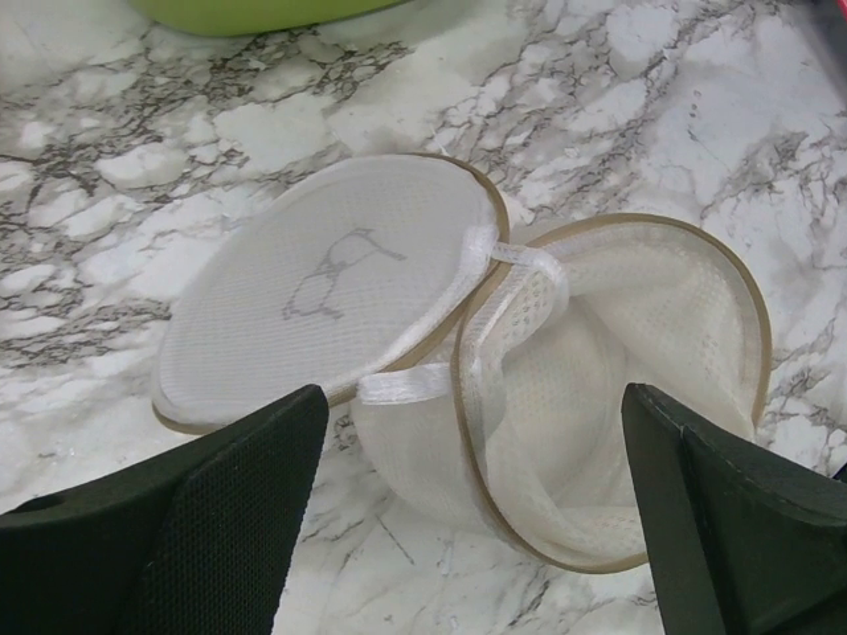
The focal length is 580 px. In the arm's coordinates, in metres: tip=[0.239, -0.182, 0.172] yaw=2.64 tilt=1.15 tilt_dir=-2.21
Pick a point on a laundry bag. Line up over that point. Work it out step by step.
Laundry bag: at (482, 338)
Spot straight below the gripper: (448, 407)
Gap right in the image ≈ 0.010 m
Gap up in the image ≈ 0.023 m
Image right, in the arm's axes = (cos(yaw), sin(yaw)) = (cos(2.64), sin(2.64)) = (-0.877, 0.481)
Image up, in the arm's axes = (-sin(yaw), cos(yaw)) = (-0.481, -0.877)
Move = gap right × image right + gap up × image up = 0.010 × (-0.877, 0.481) + 0.023 × (-0.481, -0.877) = (-0.020, -0.015) m
Target = tip + move = (0.239, -0.182) + (-0.020, -0.015) = (0.219, -0.197) m
Distance to move = √((-0.020)² + (-0.015)²) = 0.025 m
Lined up to begin with (within 0.02 m)? 0.025 ≥ 0.02, so no
